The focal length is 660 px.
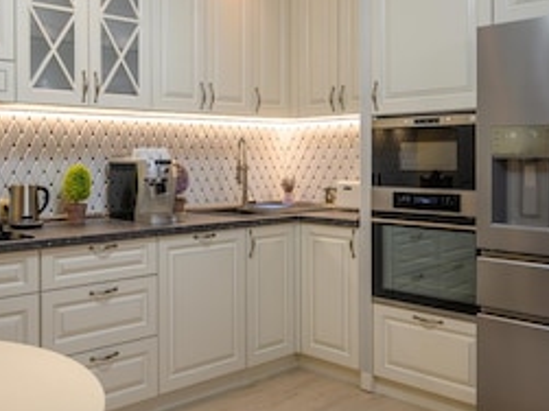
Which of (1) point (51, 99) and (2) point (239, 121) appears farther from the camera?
(2) point (239, 121)

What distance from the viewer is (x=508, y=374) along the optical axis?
297 centimetres

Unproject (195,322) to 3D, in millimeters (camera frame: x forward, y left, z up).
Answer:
(3321, 411, -590)

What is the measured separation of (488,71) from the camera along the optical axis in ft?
9.73

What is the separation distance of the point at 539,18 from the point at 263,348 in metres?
2.08

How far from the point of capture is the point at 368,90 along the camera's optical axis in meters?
3.56

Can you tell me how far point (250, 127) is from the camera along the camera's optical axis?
176 inches

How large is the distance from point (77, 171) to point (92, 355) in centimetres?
95

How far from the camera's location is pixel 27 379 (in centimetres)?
121

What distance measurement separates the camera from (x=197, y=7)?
3669 mm

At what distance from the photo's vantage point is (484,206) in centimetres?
301

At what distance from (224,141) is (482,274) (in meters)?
1.89

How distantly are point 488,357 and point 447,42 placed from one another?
4.73 feet

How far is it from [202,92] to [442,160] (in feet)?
4.39

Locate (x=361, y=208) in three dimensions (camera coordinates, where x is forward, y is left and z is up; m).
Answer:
(3.58, -0.43, -0.01)

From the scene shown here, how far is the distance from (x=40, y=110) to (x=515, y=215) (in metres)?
2.23

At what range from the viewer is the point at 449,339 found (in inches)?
130

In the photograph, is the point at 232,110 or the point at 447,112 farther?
the point at 232,110

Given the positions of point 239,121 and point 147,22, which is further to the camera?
point 239,121

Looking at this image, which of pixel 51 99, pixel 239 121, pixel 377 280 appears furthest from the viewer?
pixel 239 121

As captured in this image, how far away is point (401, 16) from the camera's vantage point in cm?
344

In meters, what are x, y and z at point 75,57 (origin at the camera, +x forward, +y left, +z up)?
(3.08, 0.97, 0.72)

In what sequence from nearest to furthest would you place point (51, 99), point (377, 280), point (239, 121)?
point (51, 99) < point (377, 280) < point (239, 121)
